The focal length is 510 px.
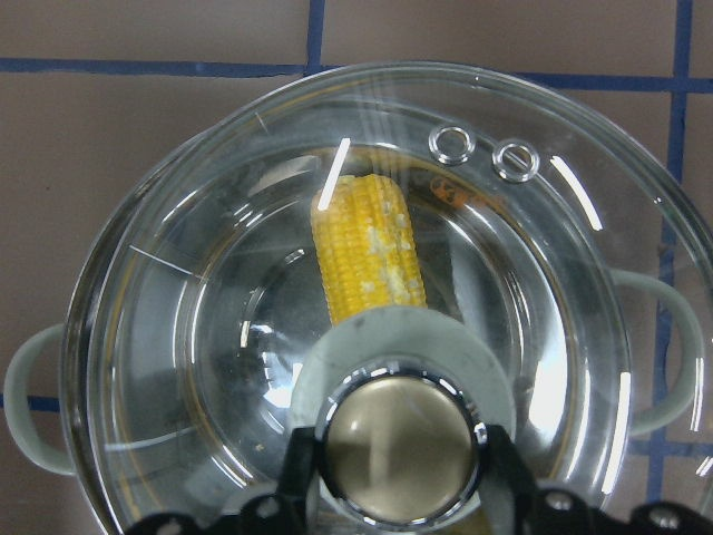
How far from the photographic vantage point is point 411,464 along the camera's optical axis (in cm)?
13.8

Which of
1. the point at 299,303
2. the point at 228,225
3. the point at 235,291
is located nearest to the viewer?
the point at 228,225

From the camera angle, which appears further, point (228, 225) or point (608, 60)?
point (608, 60)

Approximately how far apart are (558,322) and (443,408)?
11.8cm

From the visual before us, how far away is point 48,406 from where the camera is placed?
360 mm

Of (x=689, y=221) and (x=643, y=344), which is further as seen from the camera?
(x=643, y=344)

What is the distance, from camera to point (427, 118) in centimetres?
20.8

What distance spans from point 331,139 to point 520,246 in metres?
0.099

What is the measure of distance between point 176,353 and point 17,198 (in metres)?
0.218

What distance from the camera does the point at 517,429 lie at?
0.238 metres

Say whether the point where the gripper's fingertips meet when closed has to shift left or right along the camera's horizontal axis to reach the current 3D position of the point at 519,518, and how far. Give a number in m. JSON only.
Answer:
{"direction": "right", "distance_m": 0.025}

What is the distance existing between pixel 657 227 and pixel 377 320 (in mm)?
260

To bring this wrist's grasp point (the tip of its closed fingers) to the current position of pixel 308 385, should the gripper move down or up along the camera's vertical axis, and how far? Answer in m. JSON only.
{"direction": "up", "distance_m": 0.023}

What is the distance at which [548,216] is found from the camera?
0.702 feet

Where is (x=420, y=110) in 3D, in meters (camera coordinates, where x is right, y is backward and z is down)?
(0.023, -0.206, -0.061)

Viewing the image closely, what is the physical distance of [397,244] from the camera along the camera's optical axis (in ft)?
0.834

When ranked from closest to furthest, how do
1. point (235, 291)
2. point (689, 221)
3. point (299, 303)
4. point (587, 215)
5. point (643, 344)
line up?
1. point (689, 221)
2. point (587, 215)
3. point (235, 291)
4. point (299, 303)
5. point (643, 344)

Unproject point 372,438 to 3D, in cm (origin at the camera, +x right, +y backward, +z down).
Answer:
(0.3, -13.9, 4.7)

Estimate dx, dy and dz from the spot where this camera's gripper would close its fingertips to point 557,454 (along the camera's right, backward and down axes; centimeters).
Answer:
(7.3, -6.1, 2.2)

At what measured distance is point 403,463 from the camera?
13.8 centimetres

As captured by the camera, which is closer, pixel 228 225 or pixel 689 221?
pixel 689 221

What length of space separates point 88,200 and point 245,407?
19.7cm

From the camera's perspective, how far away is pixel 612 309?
21.3 centimetres

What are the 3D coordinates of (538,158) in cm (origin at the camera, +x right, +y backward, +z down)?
(6.9, -20.3, -4.2)

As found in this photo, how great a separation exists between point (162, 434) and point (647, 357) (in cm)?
29.6

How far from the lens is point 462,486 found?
13.7 centimetres

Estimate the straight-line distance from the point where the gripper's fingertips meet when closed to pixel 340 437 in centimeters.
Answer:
2.9
